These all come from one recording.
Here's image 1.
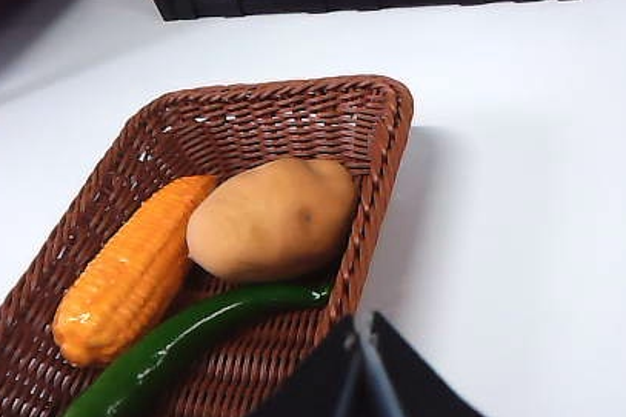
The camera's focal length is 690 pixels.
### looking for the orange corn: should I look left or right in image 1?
Left.

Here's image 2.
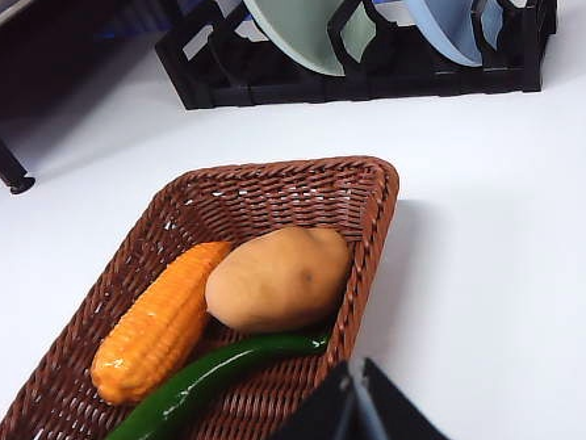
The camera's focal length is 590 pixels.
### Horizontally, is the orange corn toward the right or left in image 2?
Left.

